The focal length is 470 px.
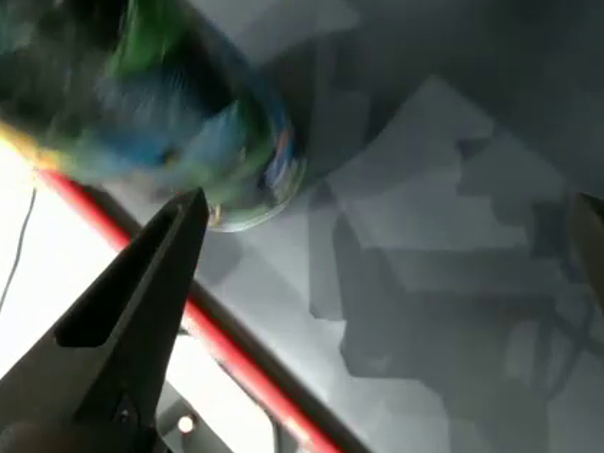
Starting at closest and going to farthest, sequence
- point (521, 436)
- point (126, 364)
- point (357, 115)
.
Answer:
point (126, 364) → point (521, 436) → point (357, 115)

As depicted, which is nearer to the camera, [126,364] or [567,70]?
[126,364]

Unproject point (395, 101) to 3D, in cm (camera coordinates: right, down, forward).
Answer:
(4.6, -6.2, 22.7)

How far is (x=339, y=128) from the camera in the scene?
229 millimetres

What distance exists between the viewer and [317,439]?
204 millimetres

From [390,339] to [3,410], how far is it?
16.2 centimetres

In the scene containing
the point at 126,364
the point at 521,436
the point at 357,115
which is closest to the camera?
the point at 126,364

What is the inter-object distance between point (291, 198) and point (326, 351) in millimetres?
74

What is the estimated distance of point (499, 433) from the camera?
196mm

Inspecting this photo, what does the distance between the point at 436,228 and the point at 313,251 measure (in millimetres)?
59

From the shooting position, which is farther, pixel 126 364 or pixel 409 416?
pixel 409 416

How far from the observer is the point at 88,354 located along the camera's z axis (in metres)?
0.080

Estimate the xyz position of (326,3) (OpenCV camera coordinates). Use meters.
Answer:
(0.013, -0.116, 0.240)

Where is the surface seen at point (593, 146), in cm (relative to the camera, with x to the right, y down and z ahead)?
(13.9, -3.8, 20.8)

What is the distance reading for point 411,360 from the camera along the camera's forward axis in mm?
207

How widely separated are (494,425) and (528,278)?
6.7 cm

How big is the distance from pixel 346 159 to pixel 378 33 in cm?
6.8

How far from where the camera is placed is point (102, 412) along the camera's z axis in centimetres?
7.7

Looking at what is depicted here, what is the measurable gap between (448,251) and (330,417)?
0.092m

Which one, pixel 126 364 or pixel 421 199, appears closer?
pixel 126 364

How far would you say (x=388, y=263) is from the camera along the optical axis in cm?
21.5

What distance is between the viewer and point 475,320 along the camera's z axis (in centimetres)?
20.5

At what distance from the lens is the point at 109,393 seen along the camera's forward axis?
0.079m
